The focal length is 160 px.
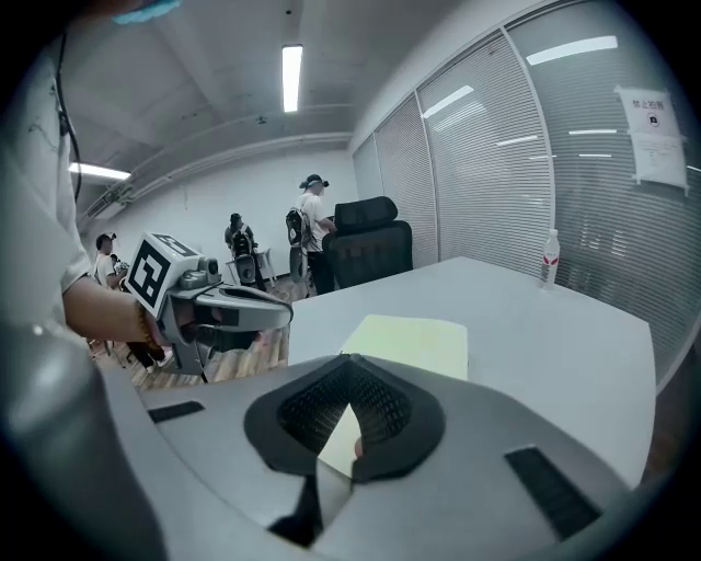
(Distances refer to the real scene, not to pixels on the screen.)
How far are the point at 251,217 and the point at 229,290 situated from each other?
3.51 meters

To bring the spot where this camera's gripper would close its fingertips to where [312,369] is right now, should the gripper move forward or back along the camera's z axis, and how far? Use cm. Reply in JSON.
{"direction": "back", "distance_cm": 2.1}

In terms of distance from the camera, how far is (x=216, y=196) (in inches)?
102.64

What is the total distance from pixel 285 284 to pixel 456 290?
3125 mm

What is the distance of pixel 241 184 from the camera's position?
269.5 cm

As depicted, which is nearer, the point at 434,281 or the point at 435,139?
the point at 434,281

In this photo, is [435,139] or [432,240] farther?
[432,240]

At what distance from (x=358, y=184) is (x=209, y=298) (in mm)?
3512

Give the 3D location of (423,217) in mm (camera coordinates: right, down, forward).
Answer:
(798, -660, 1707)

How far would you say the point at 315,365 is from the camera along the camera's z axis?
0.300ft

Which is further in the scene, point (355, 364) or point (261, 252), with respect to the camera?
point (261, 252)

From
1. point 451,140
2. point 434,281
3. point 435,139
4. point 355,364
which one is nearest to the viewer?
point 355,364

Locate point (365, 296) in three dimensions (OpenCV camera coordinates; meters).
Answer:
(0.056, 0.078, 0.662)

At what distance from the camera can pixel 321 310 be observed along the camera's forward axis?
1.982ft

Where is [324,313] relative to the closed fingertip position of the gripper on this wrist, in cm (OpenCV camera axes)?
(-8.8, 7.9, 47.3)

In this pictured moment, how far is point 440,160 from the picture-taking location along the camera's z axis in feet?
4.04

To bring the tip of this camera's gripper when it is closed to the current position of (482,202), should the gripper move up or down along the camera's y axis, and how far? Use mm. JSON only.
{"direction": "up", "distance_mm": 621}

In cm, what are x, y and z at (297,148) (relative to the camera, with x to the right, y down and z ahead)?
(-108.5, -258.1, 277.1)

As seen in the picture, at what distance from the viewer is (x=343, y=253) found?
85.2 cm

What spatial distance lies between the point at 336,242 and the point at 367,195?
2441 mm

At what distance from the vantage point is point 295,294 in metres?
2.52

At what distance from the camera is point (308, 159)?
2.89m

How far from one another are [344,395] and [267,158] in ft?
12.84

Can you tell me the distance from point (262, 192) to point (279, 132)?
122.6 cm

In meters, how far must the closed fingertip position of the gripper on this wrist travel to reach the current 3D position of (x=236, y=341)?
0.17

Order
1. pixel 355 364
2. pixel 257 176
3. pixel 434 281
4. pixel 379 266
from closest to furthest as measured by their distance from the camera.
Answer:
pixel 355 364
pixel 434 281
pixel 379 266
pixel 257 176

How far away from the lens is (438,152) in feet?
3.98
